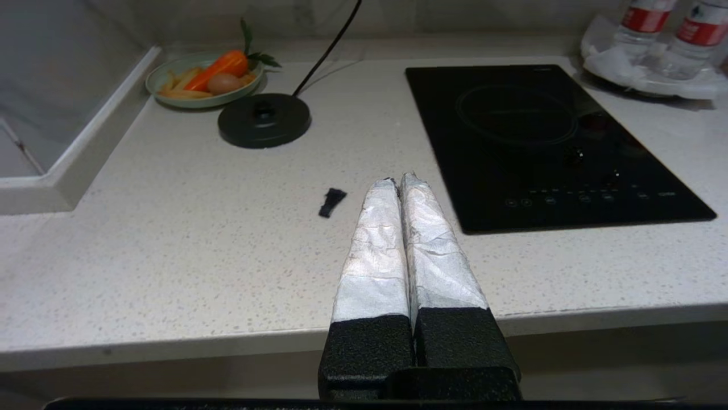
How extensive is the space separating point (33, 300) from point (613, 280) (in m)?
0.569

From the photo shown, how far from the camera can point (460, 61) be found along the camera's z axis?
2.401 feet

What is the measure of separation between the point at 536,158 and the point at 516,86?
0.217 meters

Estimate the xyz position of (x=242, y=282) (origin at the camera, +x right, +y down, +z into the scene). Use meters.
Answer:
(-0.121, 0.070, 0.366)

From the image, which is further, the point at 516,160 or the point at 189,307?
the point at 516,160

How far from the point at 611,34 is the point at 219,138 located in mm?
740

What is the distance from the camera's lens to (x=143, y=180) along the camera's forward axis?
475 millimetres

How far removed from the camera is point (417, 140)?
54.2cm

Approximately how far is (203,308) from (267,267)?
0.231 ft

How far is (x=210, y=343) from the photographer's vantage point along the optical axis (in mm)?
330

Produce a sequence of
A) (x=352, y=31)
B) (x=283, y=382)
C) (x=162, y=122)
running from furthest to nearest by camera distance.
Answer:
1. (x=352, y=31)
2. (x=162, y=122)
3. (x=283, y=382)

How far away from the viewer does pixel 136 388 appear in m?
0.412

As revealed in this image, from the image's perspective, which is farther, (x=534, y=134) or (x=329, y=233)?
(x=534, y=134)

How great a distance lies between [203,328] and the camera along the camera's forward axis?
33.0cm

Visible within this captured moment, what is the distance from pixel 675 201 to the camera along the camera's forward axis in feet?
1.477

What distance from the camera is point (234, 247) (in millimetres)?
398

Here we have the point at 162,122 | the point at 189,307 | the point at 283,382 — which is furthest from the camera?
the point at 162,122

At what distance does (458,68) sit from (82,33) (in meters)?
0.599

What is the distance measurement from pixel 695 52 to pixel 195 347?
0.839 meters

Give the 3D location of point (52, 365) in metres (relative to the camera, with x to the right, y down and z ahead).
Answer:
(-0.286, 0.141, 0.336)

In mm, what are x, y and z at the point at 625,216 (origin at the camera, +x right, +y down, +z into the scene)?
(306, 7, 430)

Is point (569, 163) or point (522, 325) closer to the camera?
point (522, 325)

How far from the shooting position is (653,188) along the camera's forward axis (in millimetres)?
467
